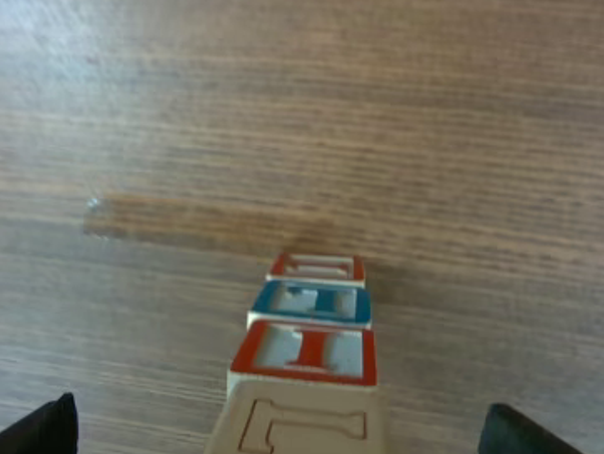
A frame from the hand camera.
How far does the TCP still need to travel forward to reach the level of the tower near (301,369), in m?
0.016 meters
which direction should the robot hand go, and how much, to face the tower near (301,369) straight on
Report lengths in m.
0.005 meters right, then 0.000 meters up
